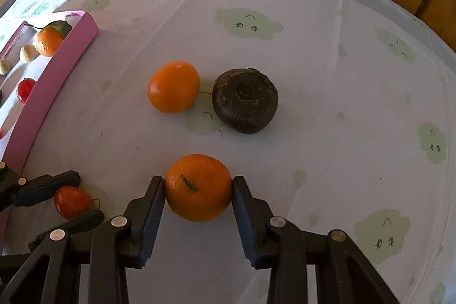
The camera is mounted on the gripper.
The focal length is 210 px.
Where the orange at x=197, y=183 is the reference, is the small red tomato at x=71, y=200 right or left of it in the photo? left
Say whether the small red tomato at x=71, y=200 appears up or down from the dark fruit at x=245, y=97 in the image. down
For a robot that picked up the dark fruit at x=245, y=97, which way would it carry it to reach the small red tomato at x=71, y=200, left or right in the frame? left
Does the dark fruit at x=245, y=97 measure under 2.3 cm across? nope
